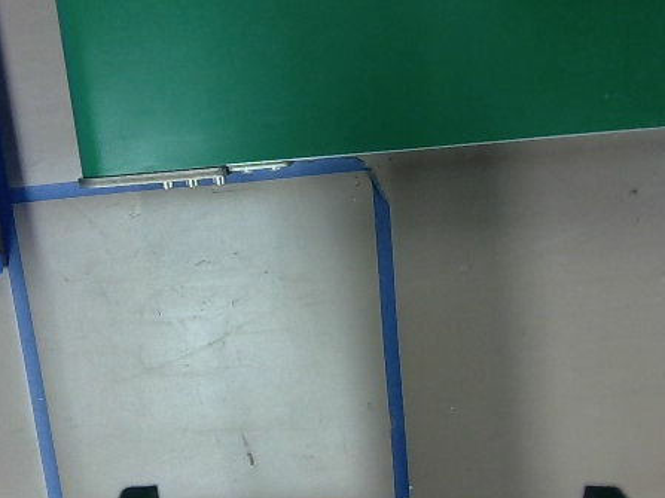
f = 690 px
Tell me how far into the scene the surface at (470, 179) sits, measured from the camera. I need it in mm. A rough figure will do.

438 millimetres

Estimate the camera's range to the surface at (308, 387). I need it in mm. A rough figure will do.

464 millimetres

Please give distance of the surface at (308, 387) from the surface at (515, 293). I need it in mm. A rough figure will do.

150 millimetres

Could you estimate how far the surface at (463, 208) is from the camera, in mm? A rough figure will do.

442 millimetres

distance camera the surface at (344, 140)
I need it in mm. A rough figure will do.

363 millimetres

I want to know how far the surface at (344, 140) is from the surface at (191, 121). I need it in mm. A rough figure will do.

81 millimetres

